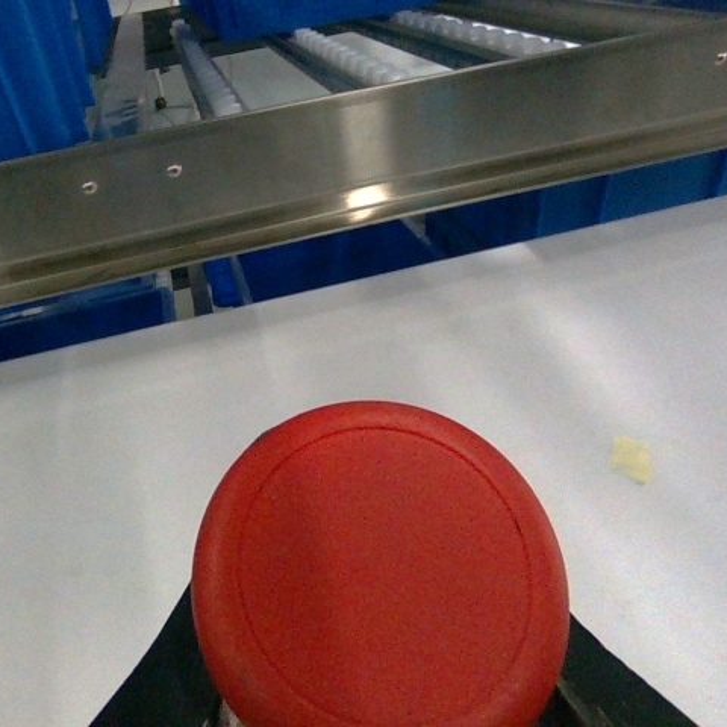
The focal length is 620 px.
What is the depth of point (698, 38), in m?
0.438
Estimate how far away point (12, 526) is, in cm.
40.1
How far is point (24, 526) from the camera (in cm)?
40.0
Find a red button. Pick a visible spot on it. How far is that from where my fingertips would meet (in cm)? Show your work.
Where the fingertips would meet: pixel (346, 511), depth ≈ 10.0 cm
Red button: pixel (383, 582), depth ≈ 6.3 cm
Ahead = object depth − fingertip depth = 6.3 − 10.0 = -3.7 cm
Right of the fingertips ≈ 0.1 cm
Down from the fingertips ≈ -0.1 cm
Straight-line distance = √(ahead² + right² + down²) = √((-3.7)² + 0.1² + (-0.1)²) = 3.7 cm
